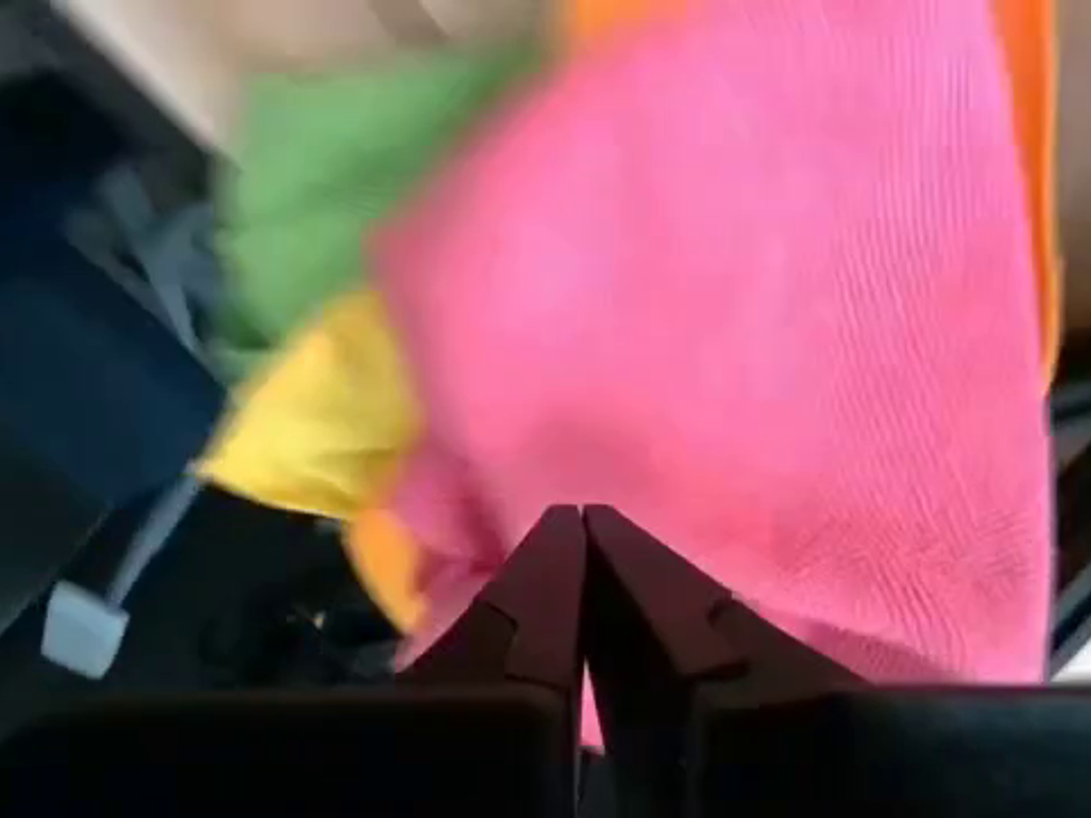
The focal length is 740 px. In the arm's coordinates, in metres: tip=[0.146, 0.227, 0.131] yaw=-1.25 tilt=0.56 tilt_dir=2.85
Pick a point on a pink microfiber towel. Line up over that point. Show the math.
Pink microfiber towel: at (710, 282)
Going straight down, the gripper lands at: (679, 287)
Error right in the picture ~ 0.005 m
Error up in the picture ~ 0.000 m
Picture right, in the arm's axes = (cos(yaw), sin(yaw)) = (cos(-1.25), sin(-1.25)) = (0.315, -0.949)
Picture up, in the arm's axes = (-sin(yaw), cos(yaw)) = (0.949, 0.315)
Move = error right * picture right + error up * picture up = 0.005 * (0.315, -0.949) + 0.000 * (0.949, 0.315) = (0.002, -0.005) m
New position = tip + move = (0.146, 0.227) + (0.002, -0.005) = (0.148, 0.222) m
Length of the move = sqrt(0.002**2 + (-0.005)**2) = 0.005 m
Already lined up (within 0.02 m)? 0.005 < 0.02, so yes
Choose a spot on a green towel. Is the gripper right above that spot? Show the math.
Green towel: at (351, 132)
Going straight down, the gripper lands at: (679, 287)
Error right in the picture ~ -0.106 m
Error up in the picture ~ -0.007 m, ignoring height (the point only appears above the landing spot because of the viewpoint)
Picture right, in the arm's axes = (cos(yaw), sin(yaw)) = (cos(-1.25), sin(-1.25)) = (0.315, -0.949)
Picture up, in the arm's axes = (-sin(yaw), cos(yaw)) = (0.949, 0.315)
Move = error right * picture right + error up * picture up = -0.106 * (0.315, -0.949) + (-0.007) * (0.949, 0.315) = (-0.040, 0.098) m
New position = tip + move = (0.146, 0.227) + (-0.040, 0.098) = (0.106, 0.325) m
Length of the move = sqrt((-0.040)**2 + 0.098**2) = 0.106 m
Lined up (within 0.02 m)? 0.106 >= 0.02, so no
